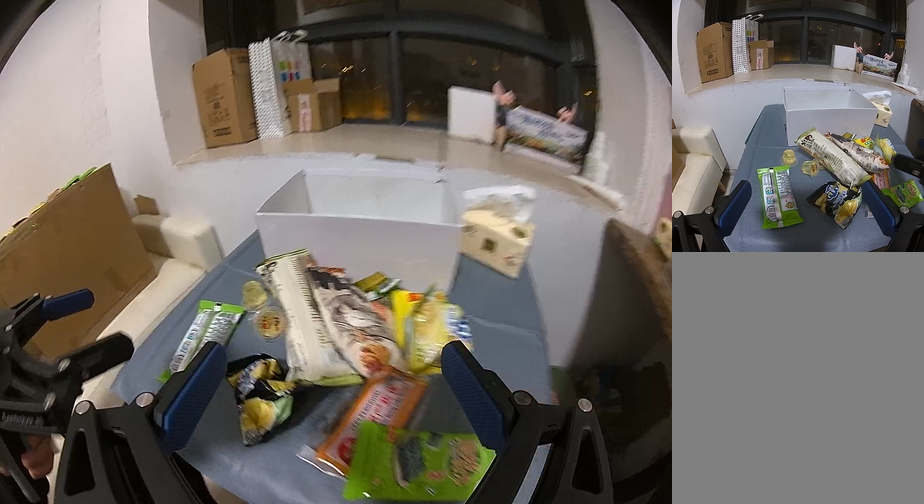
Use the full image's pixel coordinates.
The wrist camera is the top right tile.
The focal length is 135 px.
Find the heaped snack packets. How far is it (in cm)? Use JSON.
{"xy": [843, 157], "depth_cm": 27.8}
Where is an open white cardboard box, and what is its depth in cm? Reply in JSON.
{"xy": [827, 122], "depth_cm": 36.8}
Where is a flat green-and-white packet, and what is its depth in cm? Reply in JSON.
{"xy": [778, 196], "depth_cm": 26.0}
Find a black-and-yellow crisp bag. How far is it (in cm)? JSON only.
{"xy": [838, 201], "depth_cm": 22.8}
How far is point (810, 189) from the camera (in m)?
0.297
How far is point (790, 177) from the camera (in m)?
0.320
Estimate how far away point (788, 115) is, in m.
0.336
